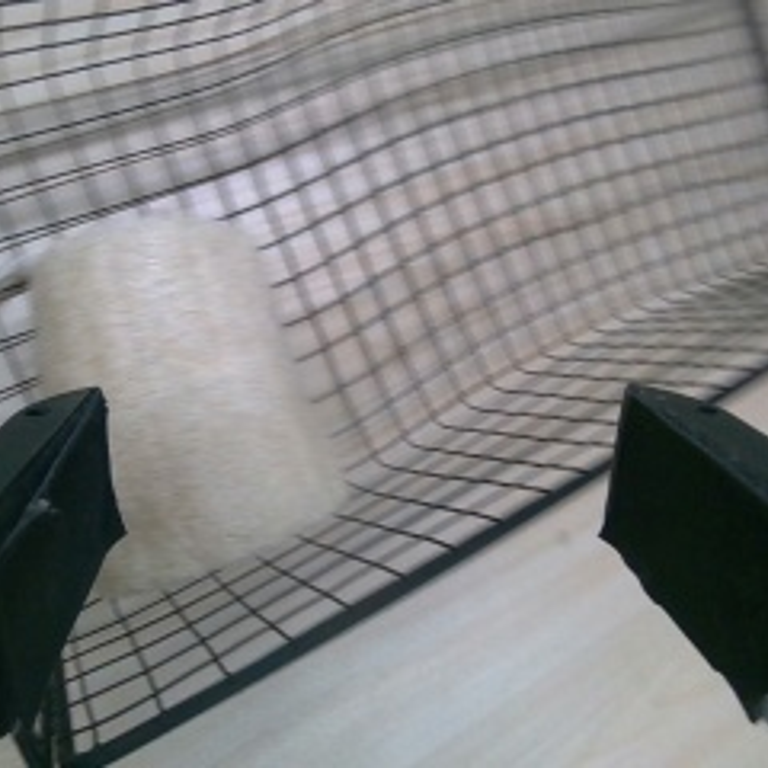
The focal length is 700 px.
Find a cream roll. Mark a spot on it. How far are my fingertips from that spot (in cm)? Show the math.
Where the fingertips would meet: at (354, 430), depth: about 11.4 cm
Cream roll: at (177, 398), depth: about 14.5 cm
Forward = object depth - fingertip depth = 14.5 - 11.4 = 3.1 cm
Right of the fingertips: about -3.4 cm
Down from the fingertips: about -0.5 cm
Distance = sqrt(forward^2 + right^2 + down^2) = sqrt(3.1^2 + (-3.4)^2 + (-0.5)^2) = 4.6 cm
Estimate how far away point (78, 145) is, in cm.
19.9
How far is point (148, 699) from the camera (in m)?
0.20
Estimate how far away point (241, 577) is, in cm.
21.3
